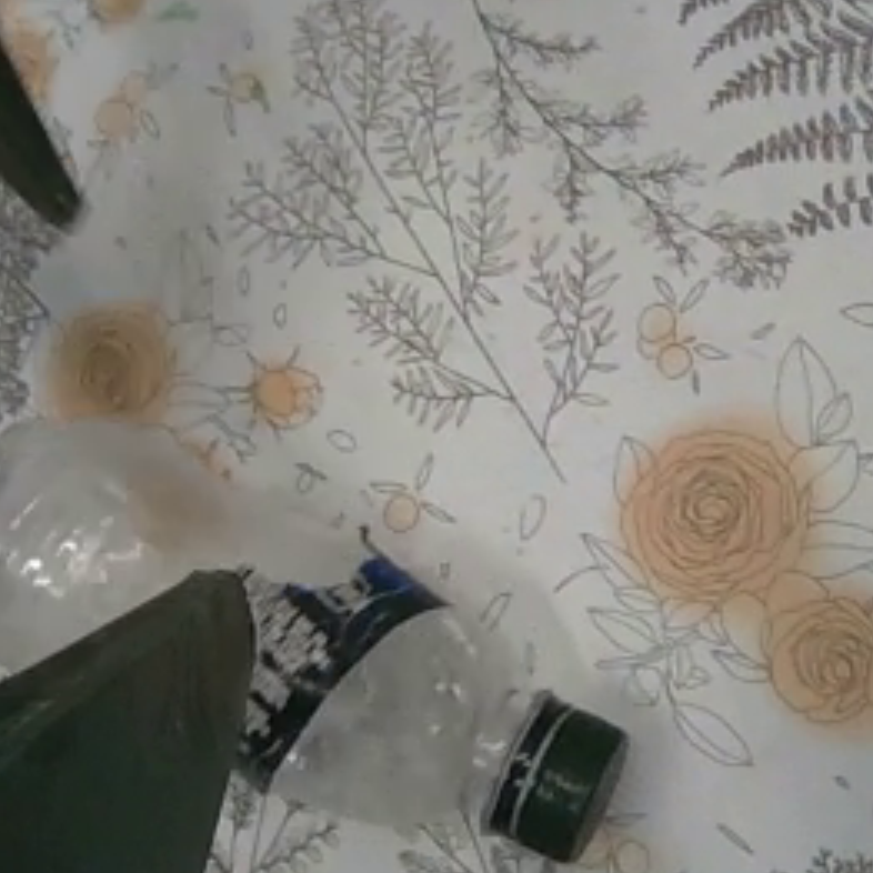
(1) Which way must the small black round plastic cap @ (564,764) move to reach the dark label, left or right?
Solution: left
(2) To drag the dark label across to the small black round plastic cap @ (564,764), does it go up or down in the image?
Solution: down
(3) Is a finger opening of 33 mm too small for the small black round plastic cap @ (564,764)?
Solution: no
